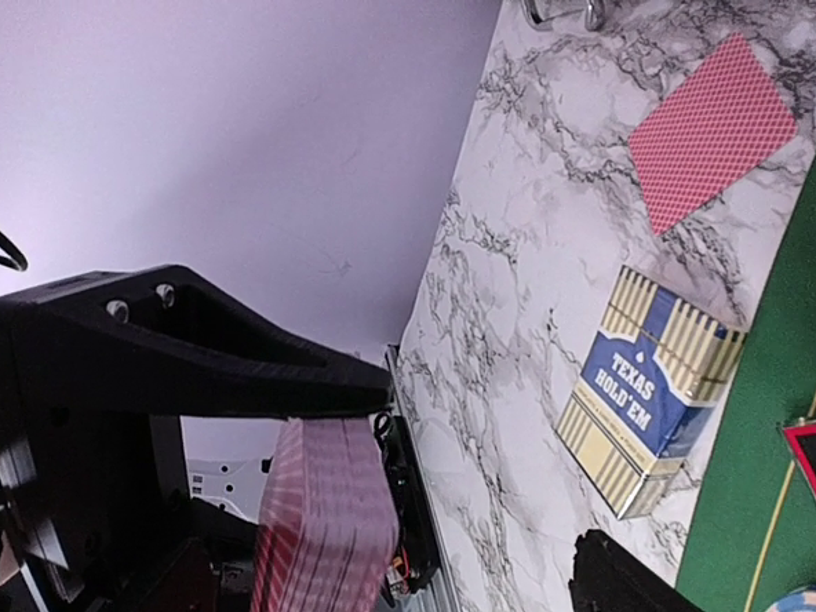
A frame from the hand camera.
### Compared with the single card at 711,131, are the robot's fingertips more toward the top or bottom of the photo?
The robot's fingertips are nearer the bottom of the photo than the single card at 711,131.

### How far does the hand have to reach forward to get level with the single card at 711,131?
11.9 cm or so.

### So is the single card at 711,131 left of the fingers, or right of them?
Right!

